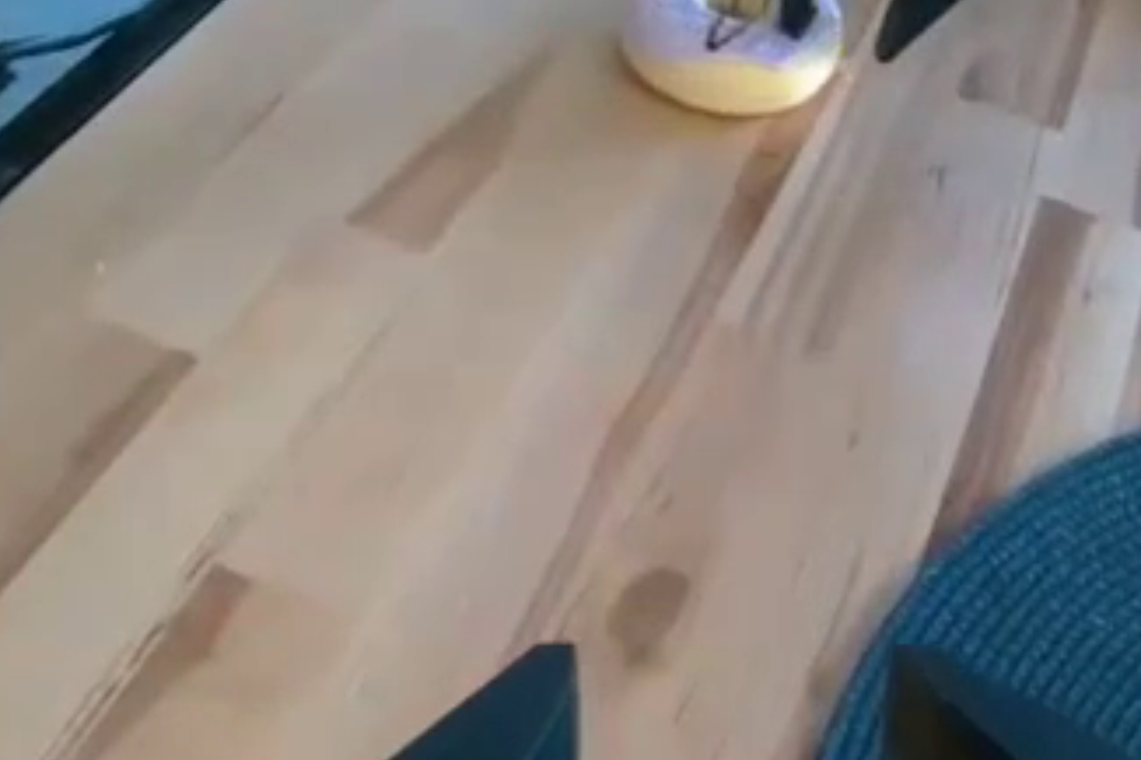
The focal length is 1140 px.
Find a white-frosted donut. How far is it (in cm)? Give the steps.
Pixel: (712, 54)
Edge pixels: (635, 2), (838, 53)
Size in pixels = √((838 − 635)² + (53 − 2)²) = 209 px
Actual size ≈ 7.8 cm
Distance = focal length × actual size / size in pixels = 1140 × 7.8 / 209 = 42.5 cm
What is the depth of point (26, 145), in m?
0.383
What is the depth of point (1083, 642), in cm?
31.9
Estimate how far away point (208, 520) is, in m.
0.317
